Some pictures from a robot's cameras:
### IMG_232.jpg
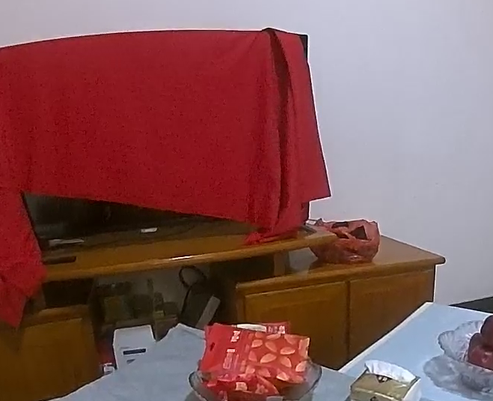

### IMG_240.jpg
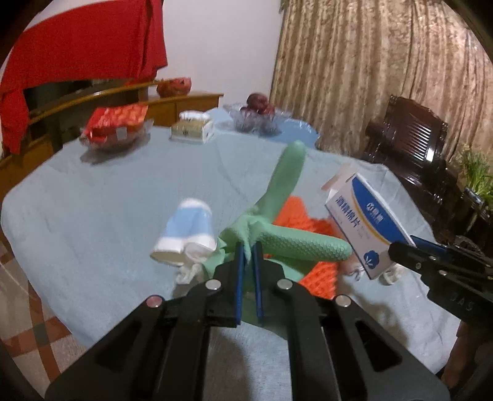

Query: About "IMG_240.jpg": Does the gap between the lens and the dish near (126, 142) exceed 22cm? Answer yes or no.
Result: yes
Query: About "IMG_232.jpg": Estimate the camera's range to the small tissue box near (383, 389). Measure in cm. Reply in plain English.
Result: The distance from the camera to the small tissue box near (383, 389) comes out to 77.9cm.
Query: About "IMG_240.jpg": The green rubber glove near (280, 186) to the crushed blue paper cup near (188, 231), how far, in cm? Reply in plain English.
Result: In the real scene, the green rubber glove near (280, 186) and the crushed blue paper cup near (188, 231) are separated by 13.0cm, point to point.
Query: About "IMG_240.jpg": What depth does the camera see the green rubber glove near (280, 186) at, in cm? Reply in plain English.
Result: The distance between the lens and the green rubber glove near (280, 186) is 12.7cm.
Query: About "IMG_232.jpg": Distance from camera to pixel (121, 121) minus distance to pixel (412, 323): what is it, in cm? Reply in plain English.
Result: Behind pixel (412, 323), at a greater camera distance, sits pixel (121, 121), by 23.7cm.
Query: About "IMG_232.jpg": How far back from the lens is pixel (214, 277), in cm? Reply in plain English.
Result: From the look of it, pixel (214, 277) is 167.6cm from the camera.
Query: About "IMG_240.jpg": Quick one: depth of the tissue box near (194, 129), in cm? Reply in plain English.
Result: The scene depth at the tissue box near (194, 129) is 52.2cm.
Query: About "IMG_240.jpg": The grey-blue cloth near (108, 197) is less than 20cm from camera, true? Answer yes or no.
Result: no
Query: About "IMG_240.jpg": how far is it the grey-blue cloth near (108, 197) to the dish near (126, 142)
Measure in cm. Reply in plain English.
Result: The real-world distance between the grey-blue cloth near (108, 197) and the dish near (126, 142) is approximately 22.6cm.
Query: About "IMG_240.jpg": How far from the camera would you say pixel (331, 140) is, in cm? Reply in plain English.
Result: From the look of it, pixel (331, 140) is 212.7cm from the camera.
